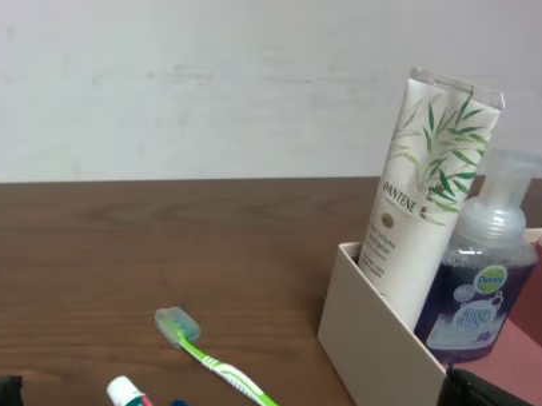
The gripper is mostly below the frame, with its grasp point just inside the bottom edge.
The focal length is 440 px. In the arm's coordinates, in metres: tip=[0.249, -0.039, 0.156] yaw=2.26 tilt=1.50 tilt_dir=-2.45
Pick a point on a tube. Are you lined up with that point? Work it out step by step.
Tube: at (450, 112)
Going straight down, the gripper lands: below the image
Gap right in the image: about 0.117 m
Gap up in the image: about 0.168 m
Image right, in the arm's axes = (cos(yaw), sin(yaw)) = (cos(2.26), sin(2.26)) = (-0.636, 0.772)
Image up, in the arm's axes = (-sin(yaw), cos(yaw)) = (-0.772, -0.636)
Move = gap right * image right + gap up * image up = 0.117 * (-0.636, 0.772) + 0.168 * (-0.772, -0.636) = (-0.204, -0.017) m
Goal = tip + move = (0.249, -0.039) + (-0.204, -0.017) = (0.045, -0.056) m
Distance to move = sqrt((-0.204)^2 + (-0.017)^2) = 0.205 m
Lined up (within 0.02 m)? 0.205 >= 0.02, so no
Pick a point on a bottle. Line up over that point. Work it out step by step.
Bottle: at (489, 261)
Going straight down, the gripper lands: below the image
Gap right in the image: about 0.185 m
Gap up in the image: about 0.182 m
Image right, in the arm's axes = (cos(yaw), sin(yaw)) = (cos(2.26), sin(2.26)) = (-0.636, 0.772)
Image up, in the arm's axes = (-sin(yaw), cos(yaw)) = (-0.772, -0.636)
Move = gap right * image right + gap up * image up = 0.185 * (-0.636, 0.772) + 0.182 * (-0.772, -0.636) = (-0.258, 0.027) m
Goal = tip + move = (0.249, -0.039) + (-0.258, 0.027) = (-0.009, -0.012) m
Distance to move = sqrt((-0.258)^2 + 0.027^2) = 0.259 m
Already lined up (within 0.02 m)? 0.259 >= 0.02, so no
